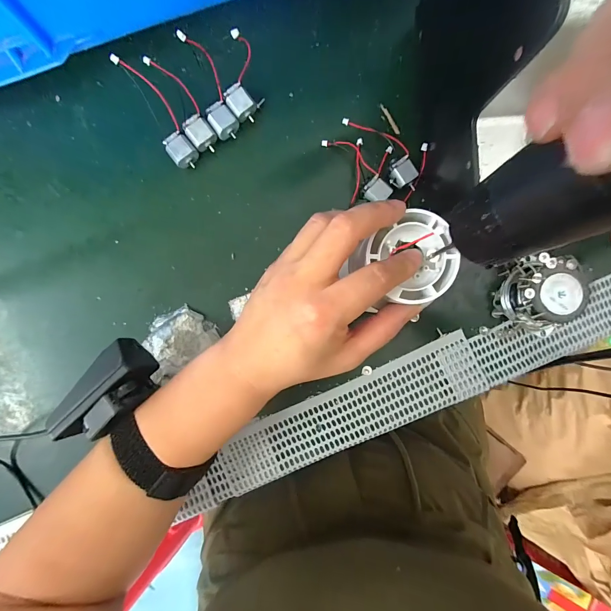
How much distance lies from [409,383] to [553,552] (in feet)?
2.635

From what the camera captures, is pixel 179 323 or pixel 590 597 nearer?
pixel 179 323

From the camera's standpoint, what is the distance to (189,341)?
0.856ft

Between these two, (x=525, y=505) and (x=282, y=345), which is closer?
(x=282, y=345)

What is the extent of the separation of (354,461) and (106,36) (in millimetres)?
408

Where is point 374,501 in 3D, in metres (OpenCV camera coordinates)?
(0.062, 0.177, 0.286)

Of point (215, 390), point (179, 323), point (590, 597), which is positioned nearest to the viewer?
point (215, 390)

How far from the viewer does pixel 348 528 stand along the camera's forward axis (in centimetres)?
27.9

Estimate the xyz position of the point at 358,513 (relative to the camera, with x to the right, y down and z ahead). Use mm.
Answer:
(47, 186, 283)

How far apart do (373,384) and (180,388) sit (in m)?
0.151

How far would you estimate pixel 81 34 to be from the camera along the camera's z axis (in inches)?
9.00

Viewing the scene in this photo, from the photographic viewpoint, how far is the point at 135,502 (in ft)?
0.655

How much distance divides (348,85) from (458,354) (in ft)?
0.787

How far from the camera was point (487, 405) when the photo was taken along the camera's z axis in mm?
840

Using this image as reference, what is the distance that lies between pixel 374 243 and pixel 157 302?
0.187 m

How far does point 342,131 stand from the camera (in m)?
0.260

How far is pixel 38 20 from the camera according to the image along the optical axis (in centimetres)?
21.4

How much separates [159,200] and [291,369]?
0.189 m

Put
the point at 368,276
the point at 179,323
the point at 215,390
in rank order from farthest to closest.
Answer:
the point at 179,323 > the point at 215,390 > the point at 368,276

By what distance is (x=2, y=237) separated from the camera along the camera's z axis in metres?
0.262

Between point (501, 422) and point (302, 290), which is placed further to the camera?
point (501, 422)

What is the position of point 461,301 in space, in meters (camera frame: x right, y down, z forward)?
(0.130, -0.003, 0.265)

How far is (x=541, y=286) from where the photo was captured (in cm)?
23.8
